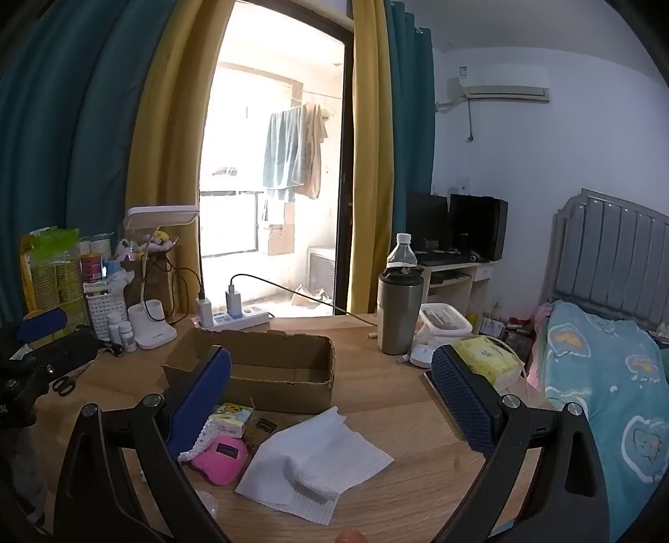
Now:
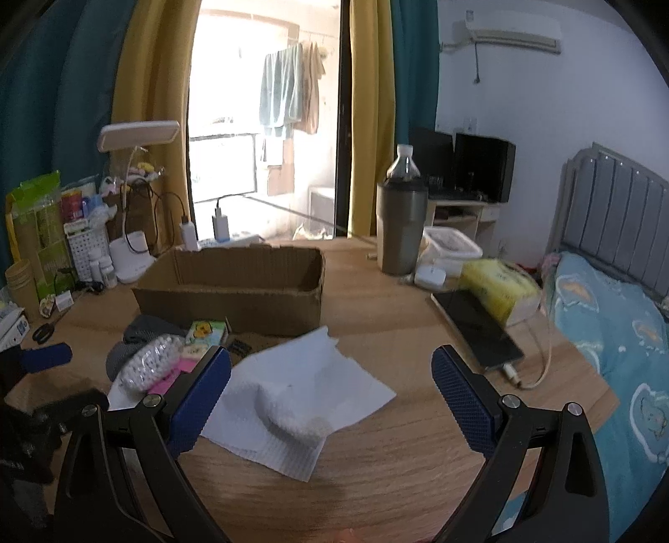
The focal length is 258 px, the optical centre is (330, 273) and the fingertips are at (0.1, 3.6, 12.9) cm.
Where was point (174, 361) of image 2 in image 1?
[214, 436]
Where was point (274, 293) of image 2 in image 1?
[295, 382]
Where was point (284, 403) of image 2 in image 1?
[308, 469]
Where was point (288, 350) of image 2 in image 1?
[306, 427]
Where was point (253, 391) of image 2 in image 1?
[282, 461]
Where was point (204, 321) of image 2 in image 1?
[234, 404]
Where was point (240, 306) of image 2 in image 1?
[264, 391]
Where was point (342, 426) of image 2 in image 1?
[352, 485]
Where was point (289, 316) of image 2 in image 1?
[306, 399]
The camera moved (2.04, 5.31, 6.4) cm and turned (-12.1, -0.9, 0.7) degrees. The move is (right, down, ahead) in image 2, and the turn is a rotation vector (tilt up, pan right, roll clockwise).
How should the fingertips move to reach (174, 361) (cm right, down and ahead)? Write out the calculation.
Match in image 1: (214, 436)
Lens distortion: noticeable, but triangulation still works here
Corrected for the turn = (214, 436) rotated by (12.1, 0.9, -0.7) degrees = (232, 368)
Disparity in x = 232 - 174 = 58 px
Pixels from centre = 232 - 330 = -98 px
Depth = (focal length * move right - pixels from centre * move ahead) / disparity = (258 * 2.04 - (-98) * 6.4) / 58 = (526.32 - (-627.2)) / 58 = 1153.52 / 58 = 19.9 cm
Right of the camera ~ -14.6 cm
Down from the camera ~ 8.2 cm
From the fingertips = (right, down, depth) - fingertips = (-14.6, 8.2, 19.9) - (0.1, 3.6, 12.9) = (-14.7, 4.6, 7.0) cm
Would the fingertips close on that exact spot? no
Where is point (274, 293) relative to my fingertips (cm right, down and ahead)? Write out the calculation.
Match in image 1: (295, 382)
Lens distortion: too large to triangulate
Estimated depth ~ 26.9 cm
Right of the camera = (x - centre x) * depth / focal length = (274 - 330) * 26.9 / 258 = -5.8 cm
Down from the camera = (y - centre y) * depth / focal length = (293 - 273) * 26.9 / 258 = 2.1 cm
From the fingertips = (right, down, depth) - fingertips = (-5.8, 2.1, 26.9) - (0.1, 3.6, 12.9) = (-5.9, -1.5, 14.0) cm
Would the fingertips close on that exact spot? no
